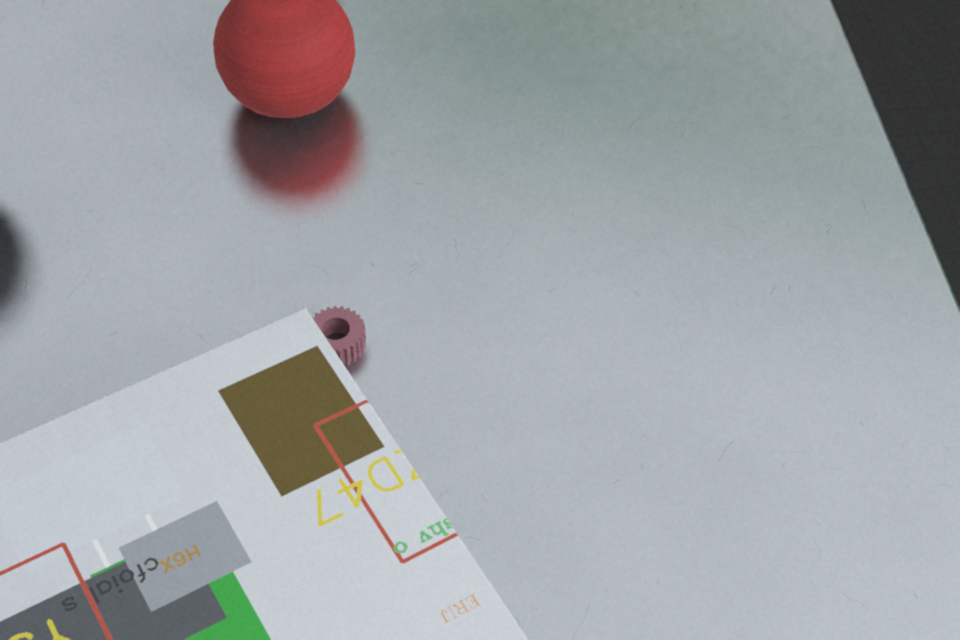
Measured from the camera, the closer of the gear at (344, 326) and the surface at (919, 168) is the gear at (344, 326).
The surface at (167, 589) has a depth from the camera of 50.4 centimetres.
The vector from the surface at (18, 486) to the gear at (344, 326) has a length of 16.0 centimetres.
